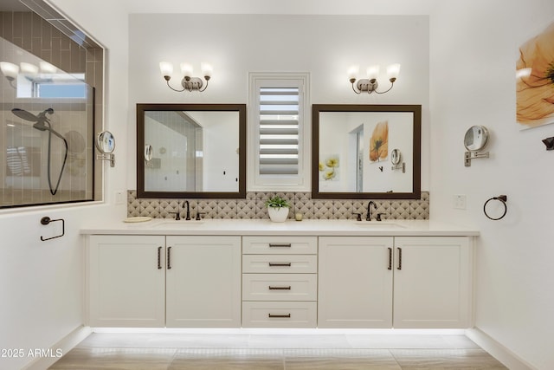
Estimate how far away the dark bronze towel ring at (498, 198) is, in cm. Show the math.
Edge pixels: (495, 196), (495, 220)
Real size ≈ 15.7 cm
Apparent size = 220 - 196 = 24 px
Focal length ≈ 250 px
Distance from the camera = focal length * real size / apparent size = 250 * 15.7 / 24 = 163.5 cm
